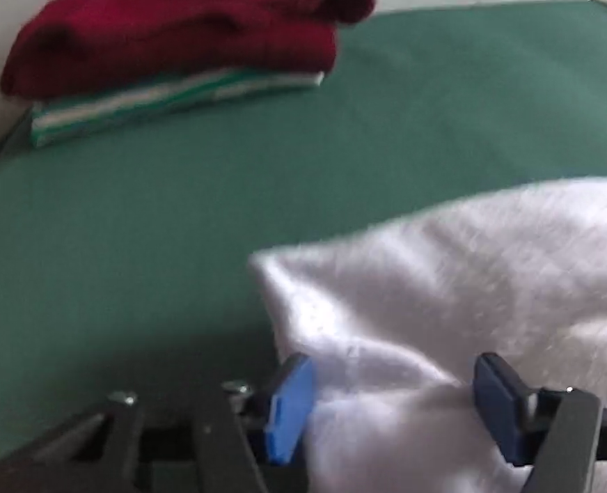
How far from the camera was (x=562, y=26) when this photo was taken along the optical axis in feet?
1.725

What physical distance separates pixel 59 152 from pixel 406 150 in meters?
0.284

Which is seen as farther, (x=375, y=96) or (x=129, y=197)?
(x=375, y=96)

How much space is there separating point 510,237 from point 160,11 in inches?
14.76

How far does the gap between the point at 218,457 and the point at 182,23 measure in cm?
38.4

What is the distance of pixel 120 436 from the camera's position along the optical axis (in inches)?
3.24

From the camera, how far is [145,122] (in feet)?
1.358

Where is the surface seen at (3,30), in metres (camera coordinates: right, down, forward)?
(-0.401, -0.268, 0.544)

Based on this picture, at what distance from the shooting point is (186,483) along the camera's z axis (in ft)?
0.535

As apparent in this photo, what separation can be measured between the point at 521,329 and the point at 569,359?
0.071 feet

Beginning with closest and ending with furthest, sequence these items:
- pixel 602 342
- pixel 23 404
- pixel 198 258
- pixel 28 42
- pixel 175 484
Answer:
pixel 602 342, pixel 175 484, pixel 23 404, pixel 198 258, pixel 28 42

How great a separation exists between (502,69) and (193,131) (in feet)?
0.899

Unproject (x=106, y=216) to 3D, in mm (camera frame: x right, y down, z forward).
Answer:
(-126, -18, 310)

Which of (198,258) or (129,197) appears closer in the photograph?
(198,258)

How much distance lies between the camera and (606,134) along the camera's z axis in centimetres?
32.0

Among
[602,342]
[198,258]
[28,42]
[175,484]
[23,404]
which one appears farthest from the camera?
[28,42]

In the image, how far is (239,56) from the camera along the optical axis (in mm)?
392

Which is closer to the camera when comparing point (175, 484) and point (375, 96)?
point (175, 484)

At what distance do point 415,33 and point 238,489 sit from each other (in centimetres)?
54.2

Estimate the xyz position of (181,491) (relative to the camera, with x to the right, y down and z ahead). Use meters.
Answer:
(-0.045, 0.083, 0.161)

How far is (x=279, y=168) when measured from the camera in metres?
0.326

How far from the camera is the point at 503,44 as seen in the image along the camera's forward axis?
47.9 cm

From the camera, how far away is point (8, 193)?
35.7 centimetres
